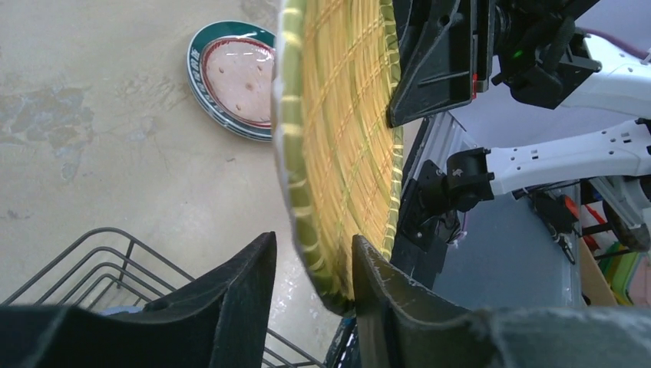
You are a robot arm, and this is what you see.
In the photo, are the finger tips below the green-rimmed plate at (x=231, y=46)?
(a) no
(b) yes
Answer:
b
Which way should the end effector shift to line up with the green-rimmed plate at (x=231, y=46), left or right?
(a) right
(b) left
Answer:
b
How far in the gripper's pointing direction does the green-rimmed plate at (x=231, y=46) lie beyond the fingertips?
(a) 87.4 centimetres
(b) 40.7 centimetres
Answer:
b
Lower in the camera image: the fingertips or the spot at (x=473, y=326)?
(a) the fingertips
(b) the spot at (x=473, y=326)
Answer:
b
